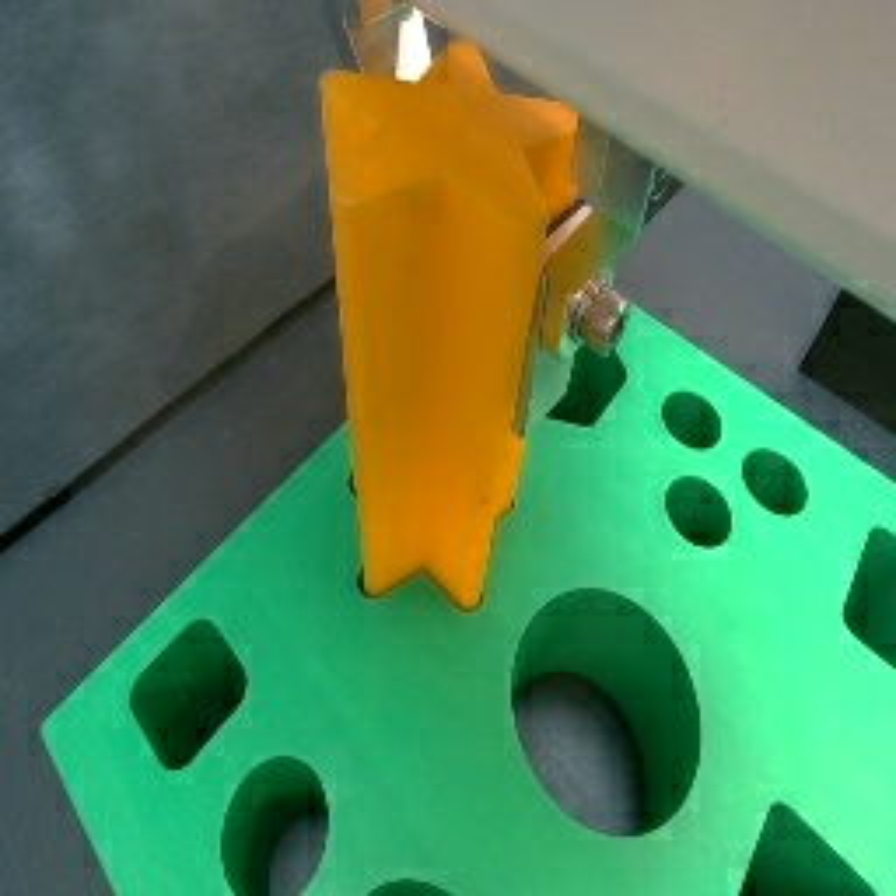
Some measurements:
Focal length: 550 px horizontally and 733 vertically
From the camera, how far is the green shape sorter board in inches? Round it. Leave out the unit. 7
